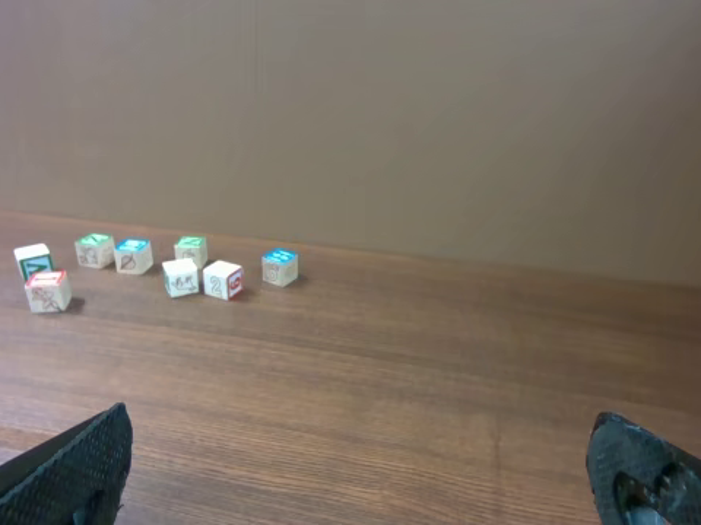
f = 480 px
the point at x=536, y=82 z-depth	0.528 meters
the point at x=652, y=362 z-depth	0.437 meters
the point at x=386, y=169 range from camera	0.599 meters
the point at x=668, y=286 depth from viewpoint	0.583 meters
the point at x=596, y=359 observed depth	0.438 meters
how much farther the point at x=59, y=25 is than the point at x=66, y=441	0.510 meters
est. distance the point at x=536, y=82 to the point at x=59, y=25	0.581 meters
